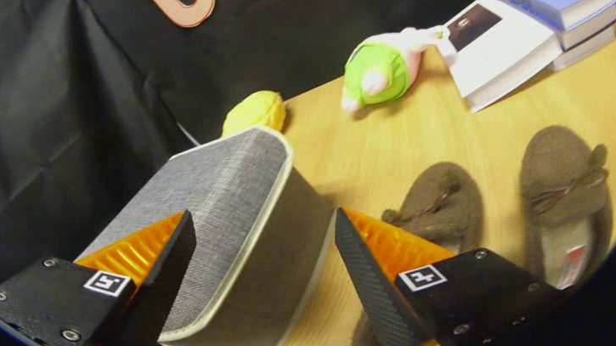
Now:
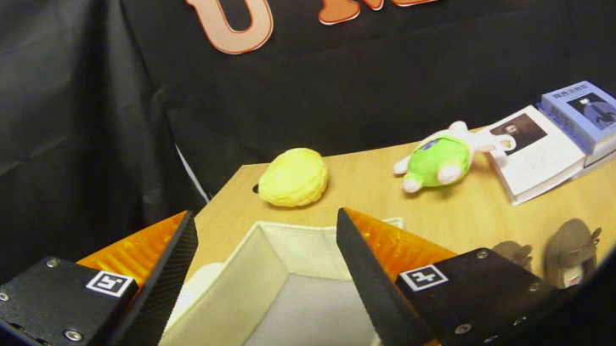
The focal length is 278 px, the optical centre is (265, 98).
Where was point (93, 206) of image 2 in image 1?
[115, 191]
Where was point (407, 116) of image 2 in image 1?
hidden
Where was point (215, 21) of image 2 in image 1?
[169, 3]
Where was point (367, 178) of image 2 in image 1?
[325, 108]
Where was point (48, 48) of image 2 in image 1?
[43, 68]
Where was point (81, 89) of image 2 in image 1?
[81, 94]
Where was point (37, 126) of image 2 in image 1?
[51, 133]
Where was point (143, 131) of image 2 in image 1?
[143, 116]
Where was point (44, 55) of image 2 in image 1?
[42, 75]
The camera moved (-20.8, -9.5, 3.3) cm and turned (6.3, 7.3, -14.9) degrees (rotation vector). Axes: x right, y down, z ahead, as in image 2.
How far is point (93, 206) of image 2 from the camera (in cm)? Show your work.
Match in image 1: (115, 191)
Lens distortion: too large to triangulate
Depth ≈ 78.8 cm
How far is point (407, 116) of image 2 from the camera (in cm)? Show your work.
Match in image 1: hidden, so can't triangulate
Depth ≈ 74.5 cm
